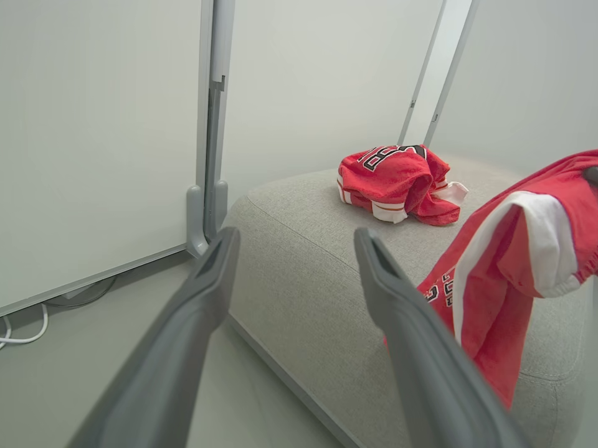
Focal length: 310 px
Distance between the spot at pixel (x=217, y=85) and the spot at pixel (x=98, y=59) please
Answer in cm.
23.9 centimeters.
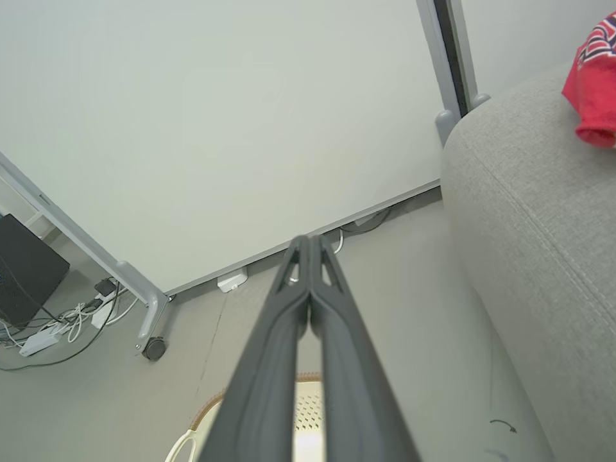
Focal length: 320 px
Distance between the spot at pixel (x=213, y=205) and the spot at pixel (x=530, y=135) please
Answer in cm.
68.7 centimeters.
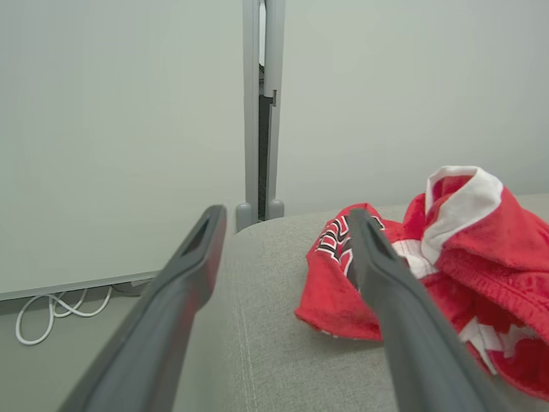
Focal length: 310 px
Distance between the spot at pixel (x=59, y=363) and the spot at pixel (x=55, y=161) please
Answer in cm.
40.4 centimeters.
